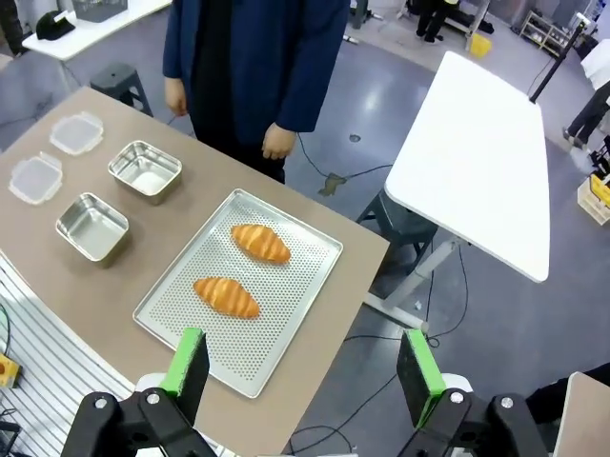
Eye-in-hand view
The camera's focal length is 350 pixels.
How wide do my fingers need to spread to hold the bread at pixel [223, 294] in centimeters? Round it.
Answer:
A grasp on the bread at pixel [223, 294] requires a jaw opening of about 7 centimetres.
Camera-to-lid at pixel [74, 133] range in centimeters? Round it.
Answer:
From the lens, the lid at pixel [74, 133] is about 88 centimetres away.
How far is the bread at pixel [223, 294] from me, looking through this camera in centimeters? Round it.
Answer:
The bread at pixel [223, 294] has a depth from the camera of 67 centimetres.
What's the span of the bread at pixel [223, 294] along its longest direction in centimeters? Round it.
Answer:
The longest measurement of the bread at pixel [223, 294] is around 11 centimetres.
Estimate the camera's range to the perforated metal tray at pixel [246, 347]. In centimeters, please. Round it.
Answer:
The estimated depth of the perforated metal tray at pixel [246, 347] from the camera is 66 centimetres.
